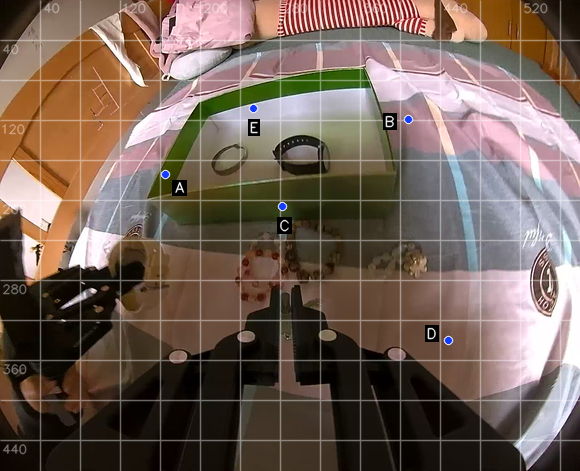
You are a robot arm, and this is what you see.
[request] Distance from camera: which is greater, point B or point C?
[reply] Point B.
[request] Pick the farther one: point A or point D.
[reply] Point A.
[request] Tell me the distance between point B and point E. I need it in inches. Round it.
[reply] 10 inches.
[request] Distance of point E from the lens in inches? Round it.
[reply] 13 inches.
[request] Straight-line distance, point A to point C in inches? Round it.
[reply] 7 inches.
